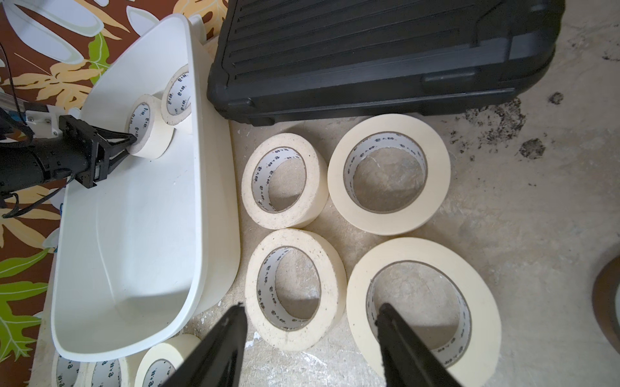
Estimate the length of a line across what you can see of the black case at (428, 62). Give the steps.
Physical size ≈ 34.9 cm
Edge pixels: (213, 62), (549, 62)
Size in the image = 549 - 213 = 336 px
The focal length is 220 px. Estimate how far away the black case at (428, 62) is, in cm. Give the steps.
Distance from the camera = focal length * physical size / size in the image = 220 * 34.9 / 336 = 22.9 cm
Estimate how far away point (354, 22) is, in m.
0.219
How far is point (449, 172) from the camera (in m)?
0.194
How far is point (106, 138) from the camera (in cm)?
39.6
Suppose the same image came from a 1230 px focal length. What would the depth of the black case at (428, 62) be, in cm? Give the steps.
Distance from the camera = focal length * physical size / size in the image = 1230 * 34.9 / 336 = 127.8 cm
